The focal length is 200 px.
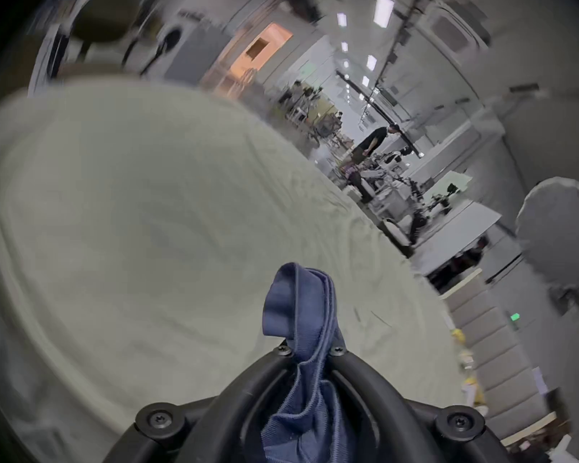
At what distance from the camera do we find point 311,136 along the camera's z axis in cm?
531.2

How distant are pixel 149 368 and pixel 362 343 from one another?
350 millimetres

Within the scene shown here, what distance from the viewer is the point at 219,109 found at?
27.29 inches

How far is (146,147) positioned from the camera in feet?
0.99

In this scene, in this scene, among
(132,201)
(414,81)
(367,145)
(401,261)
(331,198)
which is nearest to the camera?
(132,201)

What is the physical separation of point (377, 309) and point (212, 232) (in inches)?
16.69

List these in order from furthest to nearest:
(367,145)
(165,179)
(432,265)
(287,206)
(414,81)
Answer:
(414,81) → (367,145) → (432,265) → (287,206) → (165,179)

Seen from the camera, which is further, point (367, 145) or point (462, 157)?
point (462, 157)

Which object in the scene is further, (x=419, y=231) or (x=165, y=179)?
(x=419, y=231)

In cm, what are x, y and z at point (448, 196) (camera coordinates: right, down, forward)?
(237.7, -59.0, 244.6)

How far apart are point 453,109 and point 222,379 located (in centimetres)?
858.4

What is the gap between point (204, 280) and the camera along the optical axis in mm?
232

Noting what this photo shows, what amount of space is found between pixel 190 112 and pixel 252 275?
0.53 m

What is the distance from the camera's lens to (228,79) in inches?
170.88

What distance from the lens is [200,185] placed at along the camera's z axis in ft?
1.12

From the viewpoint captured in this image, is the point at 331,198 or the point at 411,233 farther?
the point at 411,233

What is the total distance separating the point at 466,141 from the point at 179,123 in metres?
7.05

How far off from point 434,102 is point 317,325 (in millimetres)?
8632

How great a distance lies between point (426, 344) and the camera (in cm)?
51.5

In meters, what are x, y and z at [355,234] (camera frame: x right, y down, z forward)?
(0.244, 0.009, 0.732)

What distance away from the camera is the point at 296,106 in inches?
208.18

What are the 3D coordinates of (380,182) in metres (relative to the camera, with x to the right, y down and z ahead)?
(1.920, -1.084, 4.017)

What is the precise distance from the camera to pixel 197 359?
16.3 centimetres
